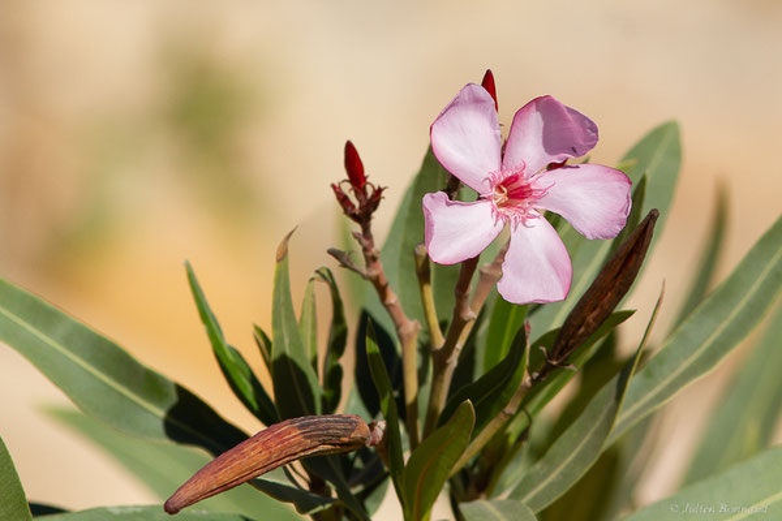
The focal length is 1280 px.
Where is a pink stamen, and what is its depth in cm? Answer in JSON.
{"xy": [514, 196], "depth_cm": 27.7}
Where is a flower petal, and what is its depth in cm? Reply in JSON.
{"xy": [468, 137], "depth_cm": 27.0}
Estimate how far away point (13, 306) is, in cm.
32.4
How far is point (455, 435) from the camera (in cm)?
28.6
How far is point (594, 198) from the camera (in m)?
0.274
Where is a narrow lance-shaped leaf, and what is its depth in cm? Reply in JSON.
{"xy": [579, 440], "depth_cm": 31.5}
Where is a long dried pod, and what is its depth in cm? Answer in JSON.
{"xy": [274, 453], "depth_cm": 26.0}
